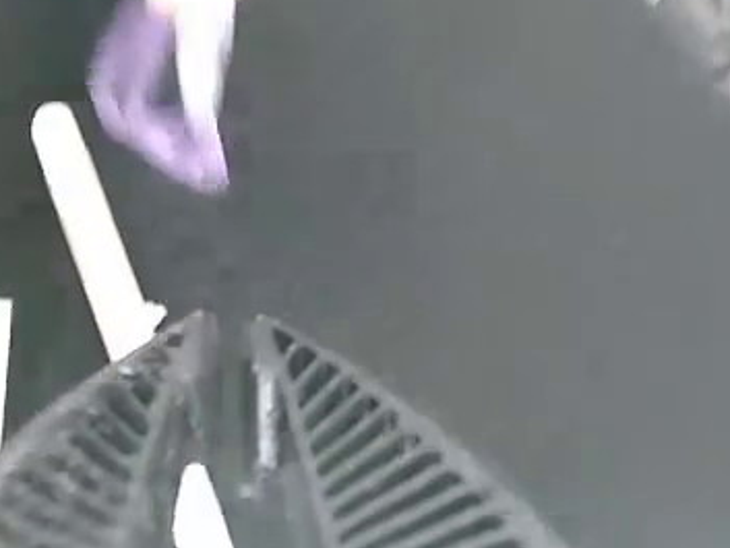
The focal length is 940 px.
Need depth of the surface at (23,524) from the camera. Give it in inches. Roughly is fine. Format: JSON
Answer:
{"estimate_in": 4}
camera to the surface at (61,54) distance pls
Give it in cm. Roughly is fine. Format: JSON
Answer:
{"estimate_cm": 27}
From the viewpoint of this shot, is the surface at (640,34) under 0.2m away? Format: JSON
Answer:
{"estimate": false}
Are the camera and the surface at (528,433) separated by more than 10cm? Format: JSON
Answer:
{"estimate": true}
